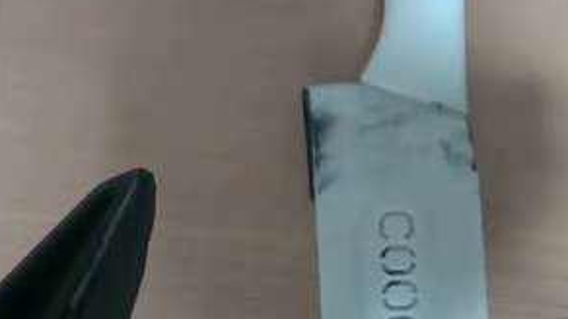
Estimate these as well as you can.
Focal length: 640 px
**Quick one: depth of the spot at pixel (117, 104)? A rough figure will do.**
About 19 centimeters.

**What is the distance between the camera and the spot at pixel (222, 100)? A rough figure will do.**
Roughly 19 centimeters.

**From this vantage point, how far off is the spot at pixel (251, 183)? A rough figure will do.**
I'd say 18 centimeters.

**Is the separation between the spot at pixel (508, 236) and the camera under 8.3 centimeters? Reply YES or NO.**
NO

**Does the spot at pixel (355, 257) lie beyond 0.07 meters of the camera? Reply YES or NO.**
YES

